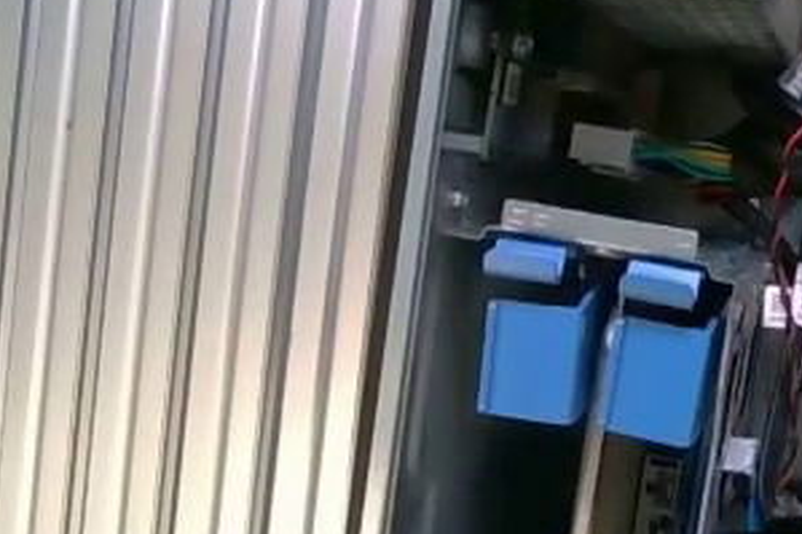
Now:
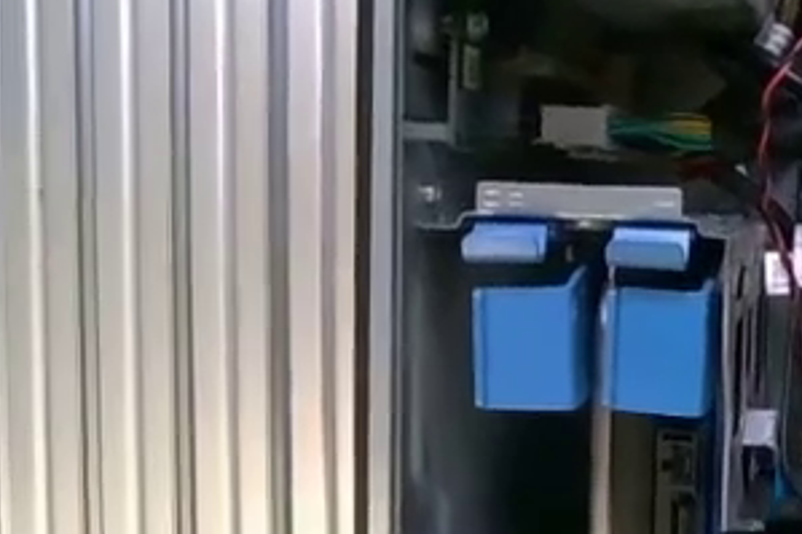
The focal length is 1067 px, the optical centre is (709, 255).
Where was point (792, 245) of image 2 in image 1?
[793, 283]
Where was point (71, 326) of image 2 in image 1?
[82, 260]
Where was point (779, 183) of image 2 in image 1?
[788, 218]
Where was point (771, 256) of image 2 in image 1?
[771, 290]
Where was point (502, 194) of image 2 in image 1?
[528, 214]
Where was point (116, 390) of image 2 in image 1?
[119, 328]
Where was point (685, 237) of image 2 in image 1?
[696, 278]
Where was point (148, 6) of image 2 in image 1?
out of view
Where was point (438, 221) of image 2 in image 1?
[462, 227]
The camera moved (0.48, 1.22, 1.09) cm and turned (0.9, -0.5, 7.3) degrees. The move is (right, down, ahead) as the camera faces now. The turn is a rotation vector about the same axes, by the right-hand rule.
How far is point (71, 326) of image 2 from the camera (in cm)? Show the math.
Same point in image 1: (82, 260)
Lens distortion: too large to triangulate
Estimated depth ≈ 40.5 cm
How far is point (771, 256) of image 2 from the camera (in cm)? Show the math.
Same point in image 1: (771, 290)
Lens distortion: small
Without the rotation = (771, 290) rotated by (-0.9, 0.5, -7.3) degrees = (785, 298)
Shift in y = 298 - 256 = 42 px
Pixels from centre = 298 - 255 = 43 px
Depth = (focal length * move down - pixels from centre * move ahead) / shift = (1067 * 1.22 - 43 * 1.09) / 42 = (1301.74 - 46.87) / 42 = 1254.87 / 42 = 29.9 cm
